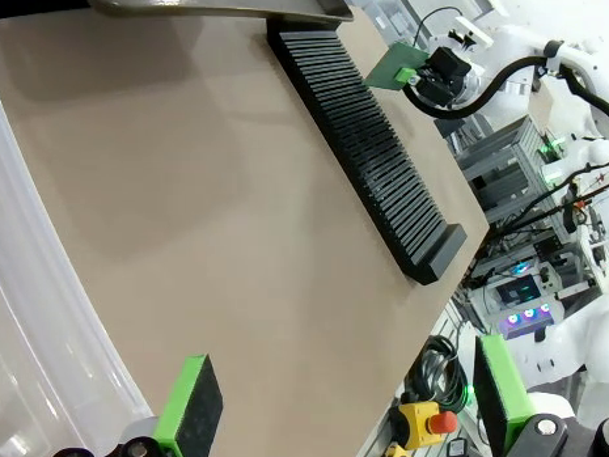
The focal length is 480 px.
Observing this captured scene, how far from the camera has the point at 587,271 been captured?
2.34 metres

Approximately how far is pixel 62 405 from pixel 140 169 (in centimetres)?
23.8

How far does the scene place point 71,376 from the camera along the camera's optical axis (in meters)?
0.31

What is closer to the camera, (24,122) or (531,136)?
(24,122)

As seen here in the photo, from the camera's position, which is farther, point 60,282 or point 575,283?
point 575,283

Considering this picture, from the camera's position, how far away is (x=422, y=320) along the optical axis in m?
0.70

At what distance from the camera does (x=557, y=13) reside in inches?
125.89

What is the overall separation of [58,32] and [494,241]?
2.68 m

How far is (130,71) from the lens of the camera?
1.590 feet

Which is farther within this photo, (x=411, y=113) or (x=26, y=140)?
(x=411, y=113)

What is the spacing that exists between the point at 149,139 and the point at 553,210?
2.33 meters

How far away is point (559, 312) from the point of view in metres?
2.56

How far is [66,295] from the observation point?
0.27 m

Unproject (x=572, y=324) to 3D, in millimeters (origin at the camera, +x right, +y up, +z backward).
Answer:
(538, -196, -839)

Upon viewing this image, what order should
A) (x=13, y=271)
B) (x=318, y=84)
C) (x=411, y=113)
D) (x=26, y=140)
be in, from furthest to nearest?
(x=411, y=113) > (x=318, y=84) > (x=26, y=140) > (x=13, y=271)

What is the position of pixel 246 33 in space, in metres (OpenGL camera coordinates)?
(-0.089, 0.291, -0.667)

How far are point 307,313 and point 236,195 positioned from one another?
156 mm

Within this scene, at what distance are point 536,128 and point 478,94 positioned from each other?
7.516 feet

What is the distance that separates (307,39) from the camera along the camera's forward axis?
737 millimetres

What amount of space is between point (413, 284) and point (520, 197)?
2.00m

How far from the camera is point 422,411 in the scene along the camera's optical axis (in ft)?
2.47

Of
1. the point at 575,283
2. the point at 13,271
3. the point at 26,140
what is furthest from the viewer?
the point at 575,283

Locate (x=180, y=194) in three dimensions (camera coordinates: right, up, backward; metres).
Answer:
(-0.128, 0.034, -0.475)
